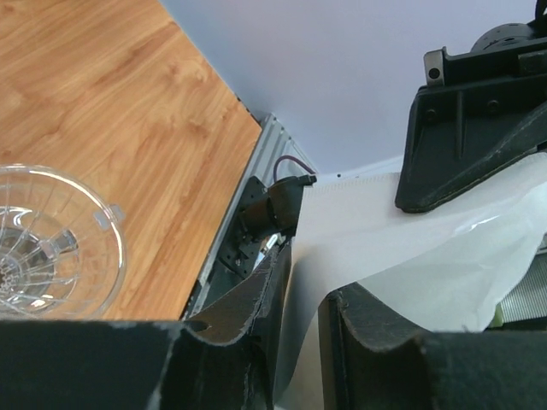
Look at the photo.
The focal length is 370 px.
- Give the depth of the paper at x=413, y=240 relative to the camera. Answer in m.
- 0.131 metres
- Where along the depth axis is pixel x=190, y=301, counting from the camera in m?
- 0.507 metres
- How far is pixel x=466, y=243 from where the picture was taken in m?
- 0.130 metres
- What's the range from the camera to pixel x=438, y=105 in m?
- 0.185 metres
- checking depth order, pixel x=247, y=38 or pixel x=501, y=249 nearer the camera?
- pixel x=501, y=249
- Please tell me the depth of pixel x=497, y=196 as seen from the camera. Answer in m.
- 0.139 metres
